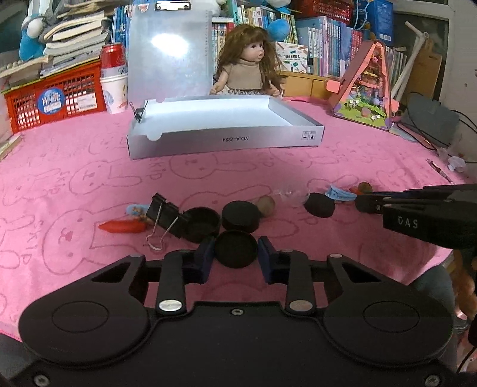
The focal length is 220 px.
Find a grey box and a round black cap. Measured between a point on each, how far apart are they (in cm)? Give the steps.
Grey box: pixel (148, 136), depth: about 26.3 cm
Round black cap: pixel (241, 215), depth: about 18.8 cm
Gap in the image plane: about 14.7 cm
Depth gap = 26.3 - 18.8 = 7.5 cm
Straight-line distance = sqrt(gap in the image plane^2 + depth gap^2) = sqrt(14.7^2 + 7.5^2) = 16.5 cm
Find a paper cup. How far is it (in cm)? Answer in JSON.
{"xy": [115, 86], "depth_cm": 43.6}
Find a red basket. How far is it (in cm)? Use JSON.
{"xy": [71, 93], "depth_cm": 44.4}
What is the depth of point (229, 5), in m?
0.499
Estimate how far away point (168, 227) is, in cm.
16.1
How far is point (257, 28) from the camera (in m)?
0.451
